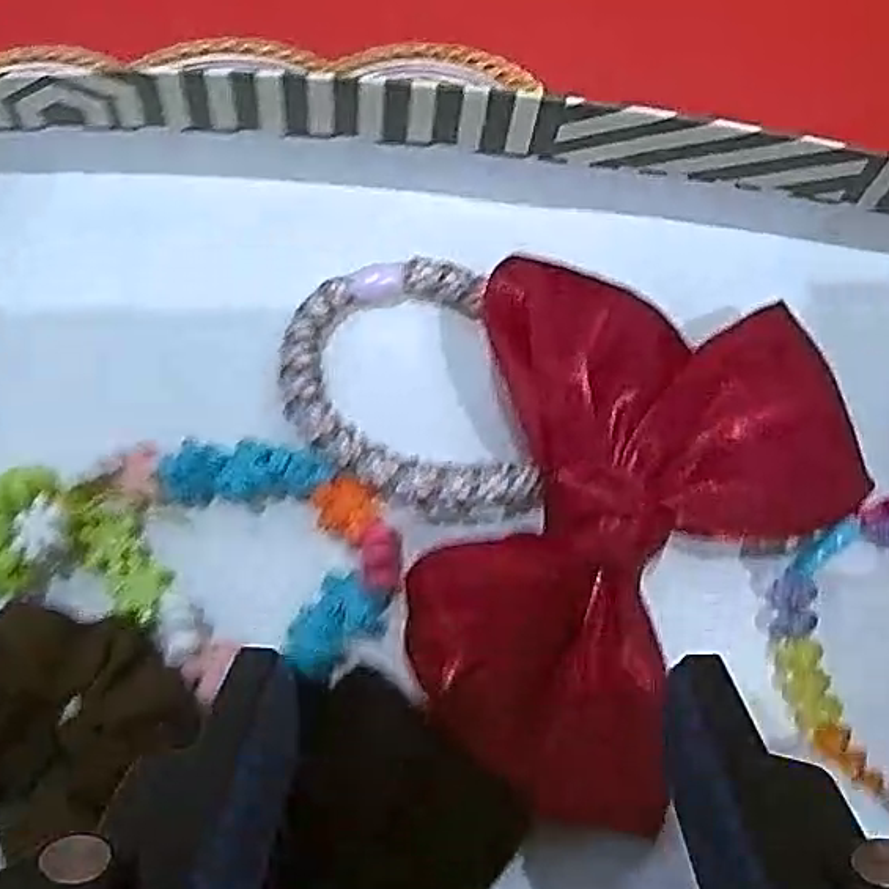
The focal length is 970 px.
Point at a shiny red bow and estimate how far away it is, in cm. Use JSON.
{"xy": [534, 645], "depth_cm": 16.0}
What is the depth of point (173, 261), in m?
0.198
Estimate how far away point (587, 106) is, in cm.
18.1
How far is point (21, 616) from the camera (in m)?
0.155
